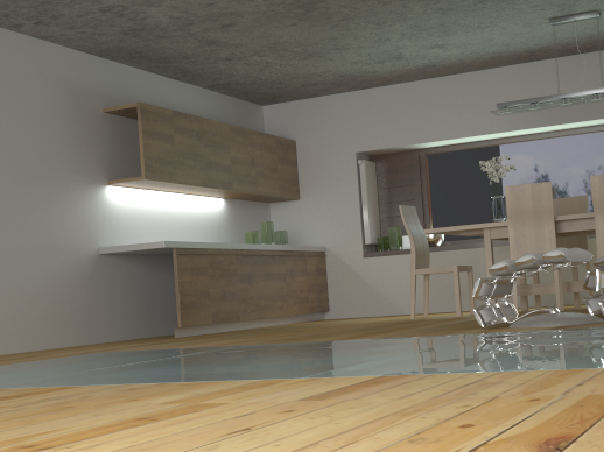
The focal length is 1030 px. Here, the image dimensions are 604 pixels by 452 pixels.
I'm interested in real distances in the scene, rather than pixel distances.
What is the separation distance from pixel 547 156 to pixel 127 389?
8162 millimetres

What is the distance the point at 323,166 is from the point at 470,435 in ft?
31.7

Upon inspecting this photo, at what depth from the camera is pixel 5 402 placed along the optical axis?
3.20m

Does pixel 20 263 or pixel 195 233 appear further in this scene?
pixel 195 233

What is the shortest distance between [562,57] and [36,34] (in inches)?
203

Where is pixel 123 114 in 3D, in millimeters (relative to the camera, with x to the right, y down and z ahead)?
(-1569, -972, 9096)

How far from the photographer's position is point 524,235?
8.13m

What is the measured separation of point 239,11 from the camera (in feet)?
25.8

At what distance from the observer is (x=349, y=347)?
5019 mm

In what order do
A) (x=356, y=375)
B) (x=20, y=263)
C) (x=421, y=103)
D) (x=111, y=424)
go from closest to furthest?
(x=111, y=424) → (x=356, y=375) → (x=20, y=263) → (x=421, y=103)

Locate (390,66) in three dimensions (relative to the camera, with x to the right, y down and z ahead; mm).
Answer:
(859, -1550, 10214)

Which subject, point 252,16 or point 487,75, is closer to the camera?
point 252,16

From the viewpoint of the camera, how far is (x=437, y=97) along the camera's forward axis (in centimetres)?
1088

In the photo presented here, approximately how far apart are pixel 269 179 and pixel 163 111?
6.71 ft

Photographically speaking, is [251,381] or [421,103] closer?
[251,381]

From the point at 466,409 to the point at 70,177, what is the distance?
21.9 feet

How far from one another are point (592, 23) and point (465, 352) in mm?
5844

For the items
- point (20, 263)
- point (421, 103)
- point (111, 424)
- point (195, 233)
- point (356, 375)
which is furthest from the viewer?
point (421, 103)

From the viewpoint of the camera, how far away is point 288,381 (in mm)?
3240

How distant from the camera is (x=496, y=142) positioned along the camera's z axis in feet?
36.1

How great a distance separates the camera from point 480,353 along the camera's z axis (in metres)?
3.92

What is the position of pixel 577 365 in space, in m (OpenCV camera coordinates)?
(0.82, 0.42, 3.09)

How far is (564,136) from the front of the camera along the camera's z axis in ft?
35.2
